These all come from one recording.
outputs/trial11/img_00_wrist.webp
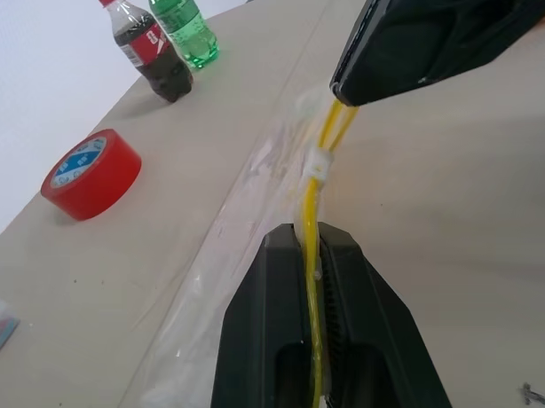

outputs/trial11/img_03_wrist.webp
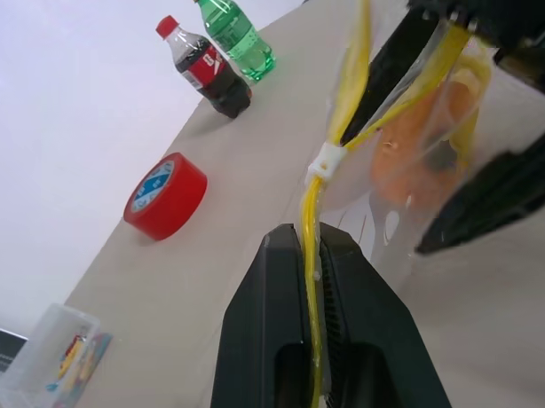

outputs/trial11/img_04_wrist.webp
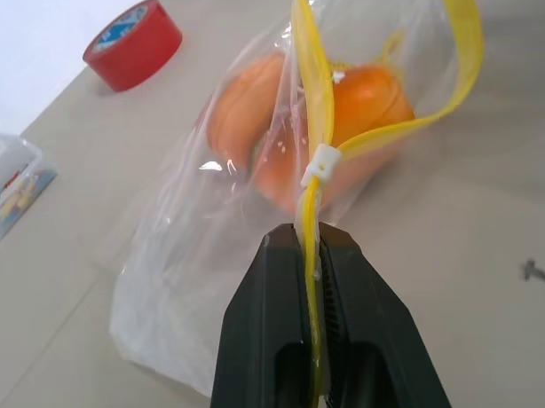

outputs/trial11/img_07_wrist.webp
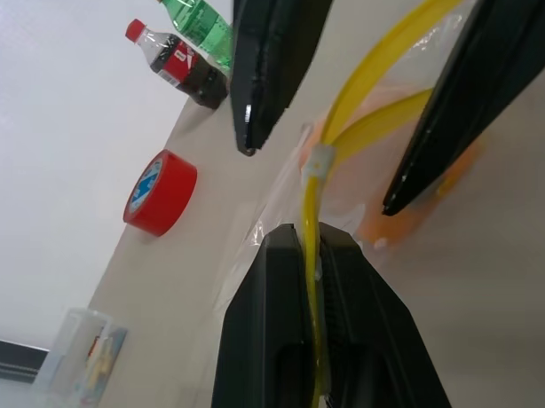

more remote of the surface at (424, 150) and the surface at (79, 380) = The surface at (79, 380).
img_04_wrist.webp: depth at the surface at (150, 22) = 36.7 centimeters.
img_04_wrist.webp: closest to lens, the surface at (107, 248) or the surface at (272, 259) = The surface at (272, 259).
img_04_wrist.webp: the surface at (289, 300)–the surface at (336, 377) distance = 1.6 centimeters.
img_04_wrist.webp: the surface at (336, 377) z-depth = 6.3 centimeters.
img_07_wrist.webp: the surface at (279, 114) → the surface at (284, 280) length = 3.8 centimeters.
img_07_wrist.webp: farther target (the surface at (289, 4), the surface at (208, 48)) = The surface at (208, 48).
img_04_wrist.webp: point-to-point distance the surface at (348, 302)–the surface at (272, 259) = 1.7 centimeters.
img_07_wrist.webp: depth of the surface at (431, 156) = 7.8 centimeters.
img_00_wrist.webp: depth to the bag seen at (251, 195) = 26.2 centimeters.
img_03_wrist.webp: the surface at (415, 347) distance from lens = 5.8 centimeters.
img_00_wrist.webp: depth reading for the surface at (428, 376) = 5.6 centimeters.
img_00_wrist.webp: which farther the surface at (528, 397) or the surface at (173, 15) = The surface at (173, 15).
